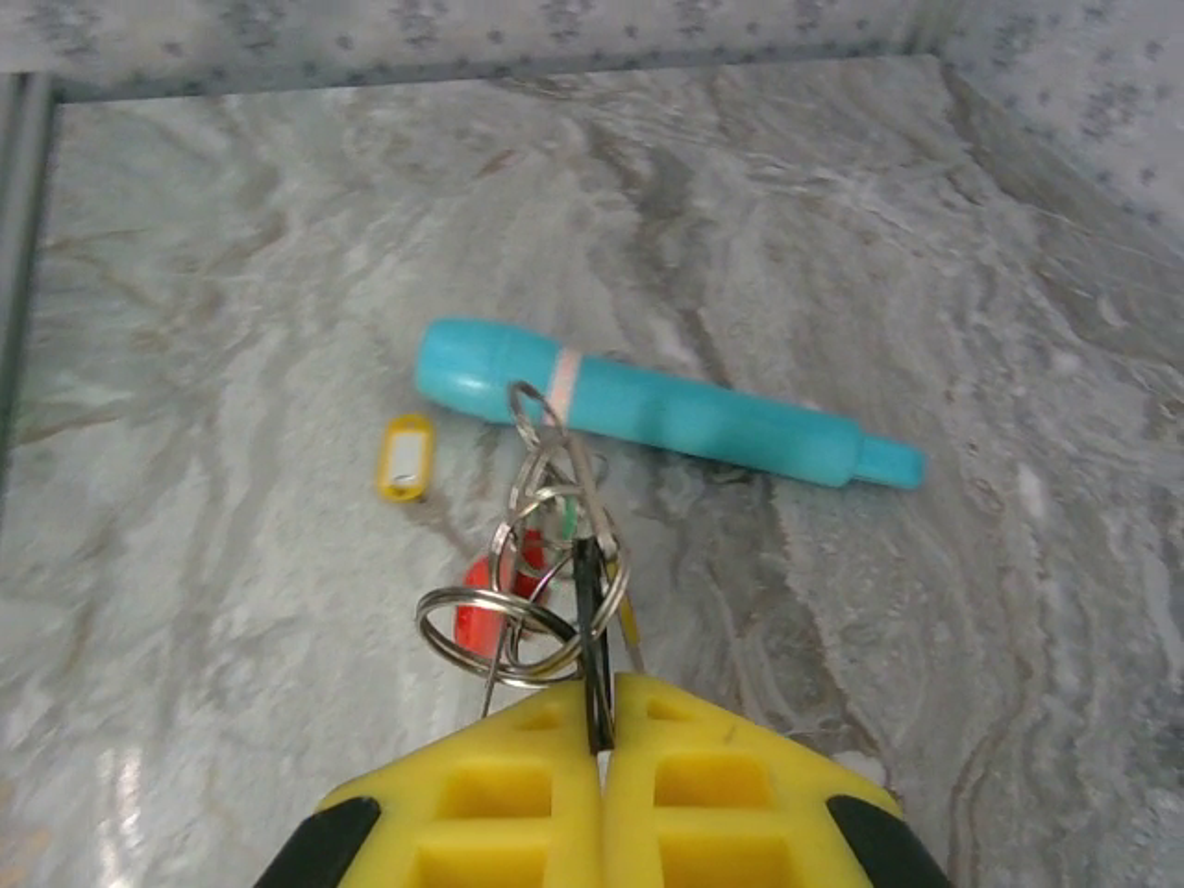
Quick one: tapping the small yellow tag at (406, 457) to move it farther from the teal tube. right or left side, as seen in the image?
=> Right.
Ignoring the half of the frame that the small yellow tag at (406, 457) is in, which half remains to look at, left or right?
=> Right.
